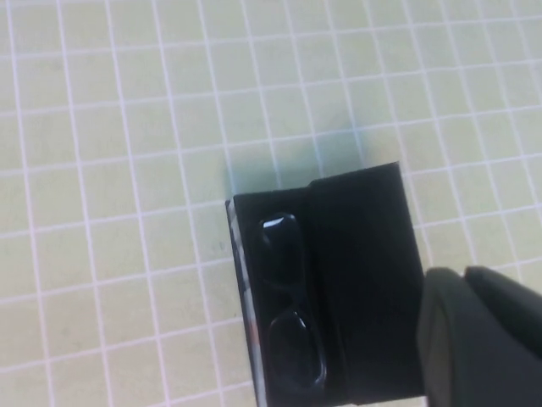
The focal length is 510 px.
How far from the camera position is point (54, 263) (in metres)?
0.399

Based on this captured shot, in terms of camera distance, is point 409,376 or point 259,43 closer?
point 409,376

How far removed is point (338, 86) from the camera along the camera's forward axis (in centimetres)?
47.2

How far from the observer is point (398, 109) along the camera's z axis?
47.6cm

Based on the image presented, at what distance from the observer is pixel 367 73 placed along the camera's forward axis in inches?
18.87

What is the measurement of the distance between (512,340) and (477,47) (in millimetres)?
490

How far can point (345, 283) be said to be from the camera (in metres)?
0.389

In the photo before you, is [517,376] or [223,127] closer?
[517,376]

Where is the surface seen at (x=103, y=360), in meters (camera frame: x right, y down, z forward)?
(-0.125, 0.110, 0.390)

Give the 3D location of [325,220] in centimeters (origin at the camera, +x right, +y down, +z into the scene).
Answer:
(4.4, 0.5, 40.0)

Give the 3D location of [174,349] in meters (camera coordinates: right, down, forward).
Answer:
(-0.073, 0.105, 0.400)

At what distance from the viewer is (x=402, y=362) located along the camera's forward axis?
37.1cm

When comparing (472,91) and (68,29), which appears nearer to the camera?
(68,29)

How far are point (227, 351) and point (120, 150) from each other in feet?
0.609

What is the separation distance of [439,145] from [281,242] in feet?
0.619

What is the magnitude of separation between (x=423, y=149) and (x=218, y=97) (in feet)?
0.625

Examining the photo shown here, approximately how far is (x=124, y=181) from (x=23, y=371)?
0.525ft

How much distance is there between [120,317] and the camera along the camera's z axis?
398 mm

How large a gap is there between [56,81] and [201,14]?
0.140m

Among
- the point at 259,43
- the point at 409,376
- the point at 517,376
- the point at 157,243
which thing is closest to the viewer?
the point at 517,376

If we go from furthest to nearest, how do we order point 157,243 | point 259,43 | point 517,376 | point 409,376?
point 259,43, point 157,243, point 409,376, point 517,376

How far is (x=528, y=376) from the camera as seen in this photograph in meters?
0.066

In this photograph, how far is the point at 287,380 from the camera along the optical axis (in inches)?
14.69
